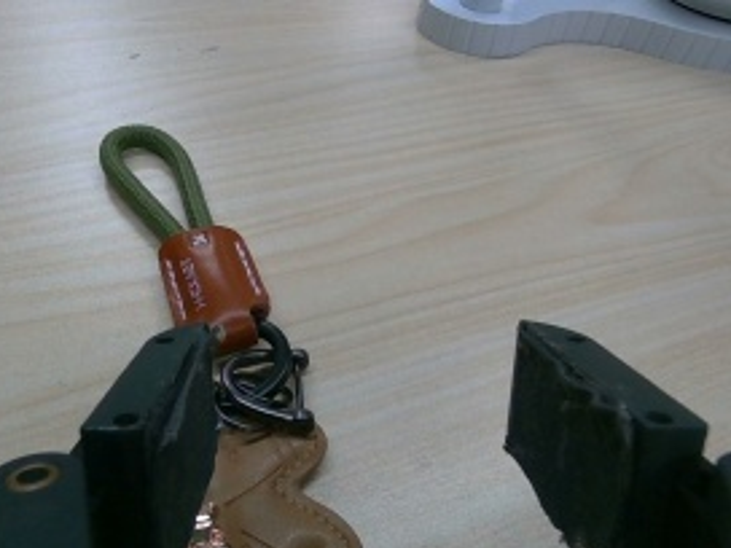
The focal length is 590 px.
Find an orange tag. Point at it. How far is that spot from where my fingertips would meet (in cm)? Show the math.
Where the fingertips would meet: at (367, 361), depth ≈ 11.4 cm
Orange tag: at (216, 291), depth ≈ 15.0 cm
Forward = object depth - fingertip depth = 15.0 - 11.4 = 3.6 cm
Right of the fingertips ≈ -3.5 cm
Down from the fingertips ≈ -1.5 cm
Straight-line distance = √(forward² + right² + down²) = √(3.6² + (-3.5)² + (-1.5)²) = 5.2 cm
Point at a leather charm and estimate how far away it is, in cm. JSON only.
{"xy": [291, 541], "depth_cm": 11.6}
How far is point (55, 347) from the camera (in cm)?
14.8
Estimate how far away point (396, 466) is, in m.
0.14
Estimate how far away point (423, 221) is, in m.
0.19
